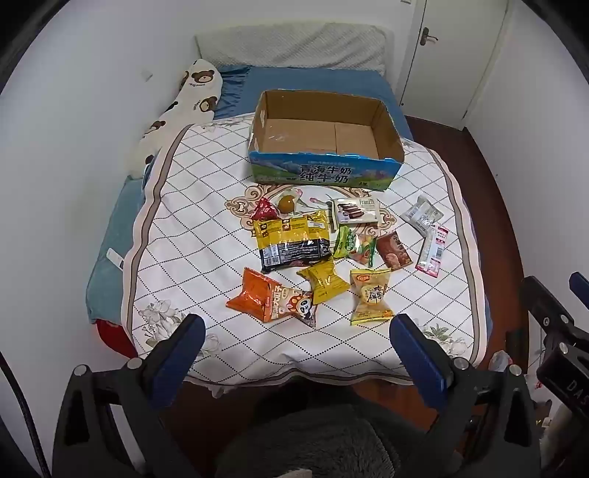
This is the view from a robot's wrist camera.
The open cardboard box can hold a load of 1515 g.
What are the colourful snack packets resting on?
A table covered with a patterned cloth
So how far away from us is the bear-print pillow at (184, 107) in this picture, in centimetres? Number only.
94.5
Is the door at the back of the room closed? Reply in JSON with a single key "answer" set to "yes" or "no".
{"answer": "yes"}
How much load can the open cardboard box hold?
1515 g
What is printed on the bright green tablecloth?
The tablecloth is white, not green; it has a diamond grid and flowers.
How far are point (481, 209) and the bear-print pillow at (184, 107) from each other, in centimetres? Number only.
206.4
